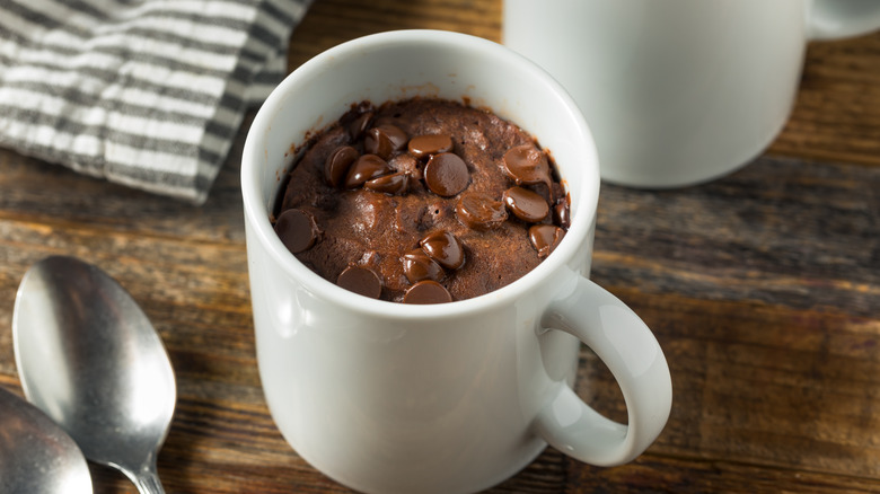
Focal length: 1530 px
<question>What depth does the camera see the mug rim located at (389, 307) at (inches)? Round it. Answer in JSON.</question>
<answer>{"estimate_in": 13}</answer>
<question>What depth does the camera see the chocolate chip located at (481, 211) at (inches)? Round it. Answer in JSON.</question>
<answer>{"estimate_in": 14}</answer>
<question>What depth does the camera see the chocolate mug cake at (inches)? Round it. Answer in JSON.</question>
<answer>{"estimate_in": 15}</answer>
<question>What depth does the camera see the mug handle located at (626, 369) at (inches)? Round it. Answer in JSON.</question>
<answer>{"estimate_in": 13}</answer>
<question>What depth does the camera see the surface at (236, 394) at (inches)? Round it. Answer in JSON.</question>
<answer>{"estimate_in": 16}</answer>
